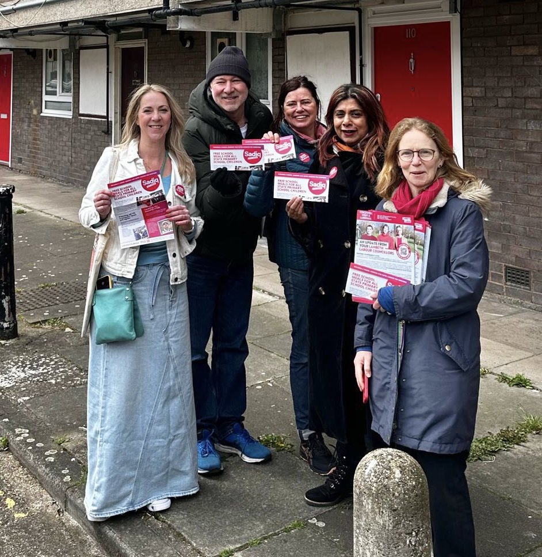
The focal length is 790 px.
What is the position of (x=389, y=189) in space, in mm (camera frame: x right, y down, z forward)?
(479, -357, 3172)

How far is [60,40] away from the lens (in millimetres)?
15039

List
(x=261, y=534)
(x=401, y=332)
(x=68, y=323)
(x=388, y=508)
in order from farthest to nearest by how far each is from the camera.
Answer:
(x=68, y=323)
(x=261, y=534)
(x=401, y=332)
(x=388, y=508)

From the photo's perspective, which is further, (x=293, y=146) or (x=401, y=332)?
(x=293, y=146)

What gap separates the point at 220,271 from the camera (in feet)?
13.5

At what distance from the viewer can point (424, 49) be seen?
7879mm

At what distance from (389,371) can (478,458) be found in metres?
1.57

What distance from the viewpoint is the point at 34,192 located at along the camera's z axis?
14.6 m

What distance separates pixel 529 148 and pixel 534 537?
4.27 metres

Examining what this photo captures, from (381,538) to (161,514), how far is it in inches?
67.4

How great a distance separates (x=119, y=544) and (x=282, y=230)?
5.55ft

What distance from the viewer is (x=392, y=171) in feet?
10.3

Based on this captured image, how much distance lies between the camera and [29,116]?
16.8 meters

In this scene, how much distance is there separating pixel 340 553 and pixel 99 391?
133cm

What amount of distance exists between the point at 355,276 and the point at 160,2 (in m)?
7.55

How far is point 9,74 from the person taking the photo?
17672mm

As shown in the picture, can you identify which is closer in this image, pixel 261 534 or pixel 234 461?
pixel 261 534

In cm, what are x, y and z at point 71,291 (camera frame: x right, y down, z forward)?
(-202, 13, 798)

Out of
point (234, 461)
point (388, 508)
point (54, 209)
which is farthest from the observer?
point (54, 209)

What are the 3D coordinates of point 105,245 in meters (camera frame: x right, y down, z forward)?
(-0.77, -0.15, 3.65)

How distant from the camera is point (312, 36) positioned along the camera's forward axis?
923 cm

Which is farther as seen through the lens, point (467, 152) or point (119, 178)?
point (467, 152)

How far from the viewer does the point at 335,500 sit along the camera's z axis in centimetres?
381
